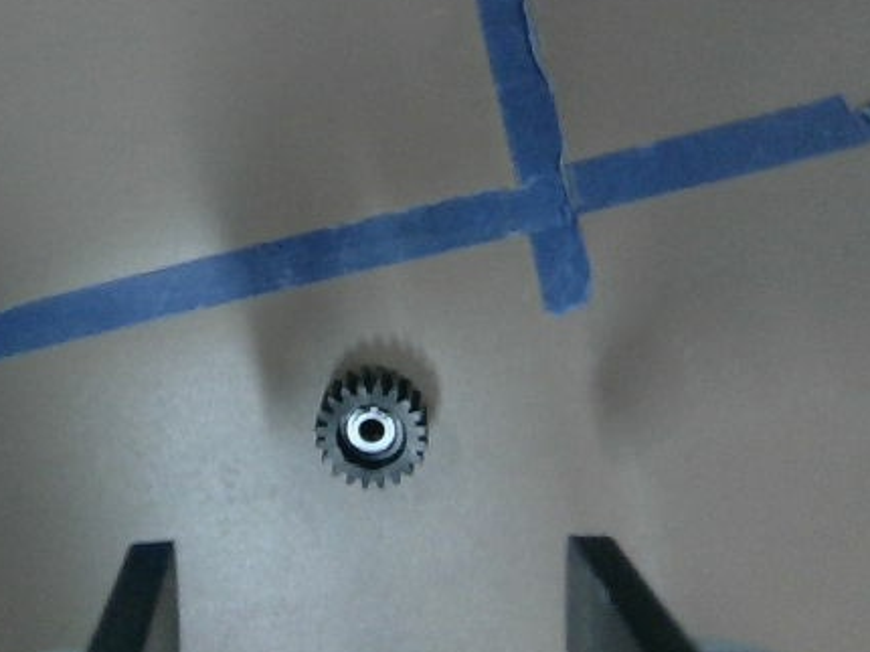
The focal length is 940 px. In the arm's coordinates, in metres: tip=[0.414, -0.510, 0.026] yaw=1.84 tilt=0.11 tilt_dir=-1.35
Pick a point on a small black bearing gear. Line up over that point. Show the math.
Small black bearing gear: at (373, 438)
Where the gripper would land: (376, 508)
Gap right in the picture ≈ 0.000 m
Gap up in the picture ≈ 0.016 m
Picture right, in the arm's axes = (cos(yaw), sin(yaw)) = (cos(1.84), sin(1.84)) = (-0.266, 0.964)
Picture up, in the arm's axes = (-sin(yaw), cos(yaw)) = (-0.964, -0.266)
Move = gap right × picture right + gap up × picture up = 0.000 × (-0.266, 0.964) + 0.016 × (-0.964, -0.266) = (-0.015, -0.004) m
Goal = tip + move = (0.414, -0.510) + (-0.015, -0.004) = (0.399, -0.514) m
Length of the move = √((-0.015)² + (-0.004)²) = 0.016 m
Lined up before the move (within 0.02 m)? 0.016 < 0.02, so yes
